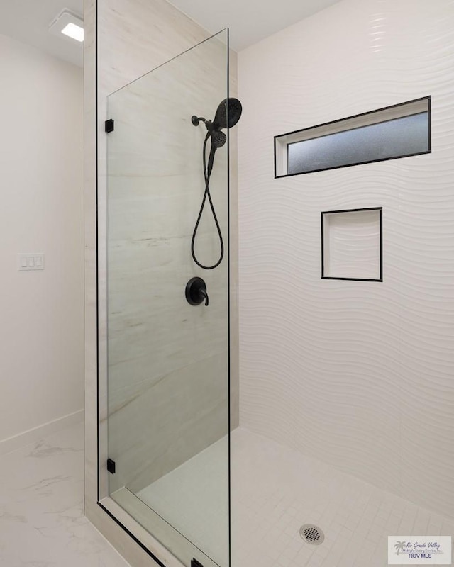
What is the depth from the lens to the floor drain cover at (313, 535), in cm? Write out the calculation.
Edge pixels: (299, 534), (324, 534)
Real size across the line of sight ≈ 10.4 cm
Size in the image = 324 - 299 = 25 px
Focal length ≈ 350 px
Depth = focal length * real size / size in the image = 350 * 10.4 / 25 = 145.6 cm
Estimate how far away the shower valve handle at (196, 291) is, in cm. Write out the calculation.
Edge pixels: (196, 276), (196, 306)
Real size across the line of sight ≈ 11.1 cm
Size in the image = 306 - 276 = 30 px
Depth = focal length * real size / size in the image = 350 * 11.1 / 30 = 129.5 cm
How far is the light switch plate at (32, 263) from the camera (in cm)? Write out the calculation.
Edge pixels: (18, 262), (44, 262)
Real size across the line of sight ≈ 17.1 cm
Size in the image = 44 - 18 = 26 px
Depth = focal length * real size / size in the image = 350 * 17.1 / 26 = 230.2 cm
